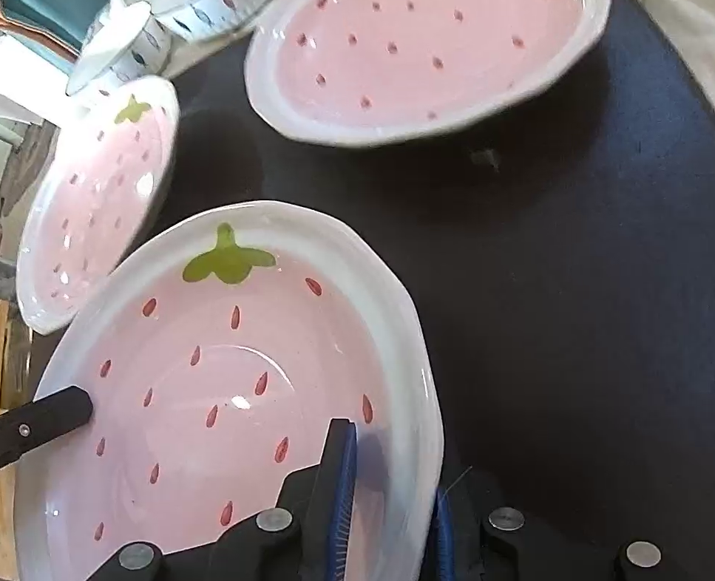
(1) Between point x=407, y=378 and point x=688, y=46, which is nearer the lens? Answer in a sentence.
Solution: Point x=407, y=378 is closest.
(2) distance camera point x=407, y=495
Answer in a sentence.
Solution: The camera is 9.3 centimeters from point x=407, y=495.
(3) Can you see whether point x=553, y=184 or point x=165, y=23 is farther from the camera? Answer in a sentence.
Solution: Point x=165, y=23 is more distant.
